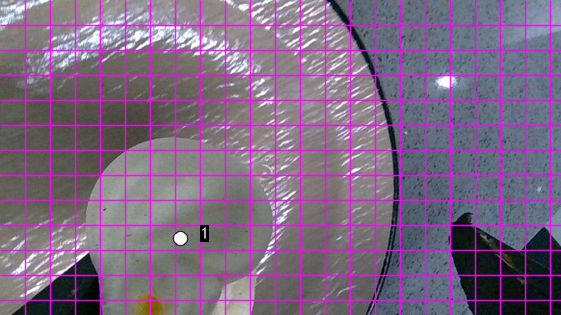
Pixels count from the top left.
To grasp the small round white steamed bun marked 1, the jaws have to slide left.
